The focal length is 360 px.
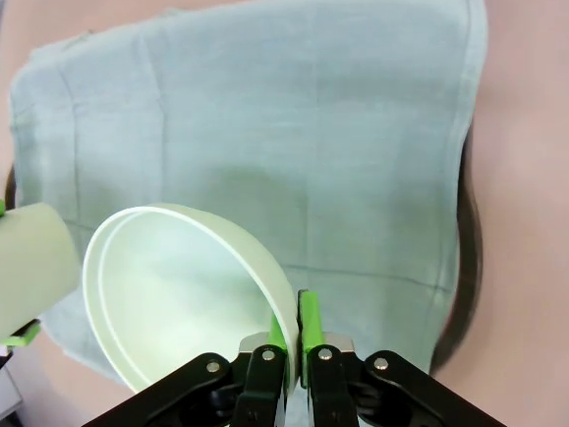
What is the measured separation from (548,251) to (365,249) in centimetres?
11.4

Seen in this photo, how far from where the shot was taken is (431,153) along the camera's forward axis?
17.7cm

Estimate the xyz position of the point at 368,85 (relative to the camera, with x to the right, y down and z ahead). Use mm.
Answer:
(46, -71, 185)

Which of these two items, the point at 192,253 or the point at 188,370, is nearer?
the point at 188,370

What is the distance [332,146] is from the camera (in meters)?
0.200

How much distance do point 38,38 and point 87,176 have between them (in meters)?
0.178

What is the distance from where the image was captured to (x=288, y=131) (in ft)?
0.677

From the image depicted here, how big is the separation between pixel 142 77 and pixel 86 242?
156 millimetres

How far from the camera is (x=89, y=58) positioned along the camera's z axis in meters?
0.234

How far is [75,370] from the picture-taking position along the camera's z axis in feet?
1.251

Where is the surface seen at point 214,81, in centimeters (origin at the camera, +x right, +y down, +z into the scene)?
(-4.5, -8.5, 21.6)

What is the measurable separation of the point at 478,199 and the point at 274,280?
12.8cm

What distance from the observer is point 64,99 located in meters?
0.273

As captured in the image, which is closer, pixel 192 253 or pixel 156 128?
pixel 192 253

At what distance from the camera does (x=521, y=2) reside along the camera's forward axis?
14.4cm

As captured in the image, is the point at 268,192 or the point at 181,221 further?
the point at 268,192

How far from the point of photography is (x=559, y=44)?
0.465 ft

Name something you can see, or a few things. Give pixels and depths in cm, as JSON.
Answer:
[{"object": "mint bowl", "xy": [174, 299], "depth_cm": 17.6}]
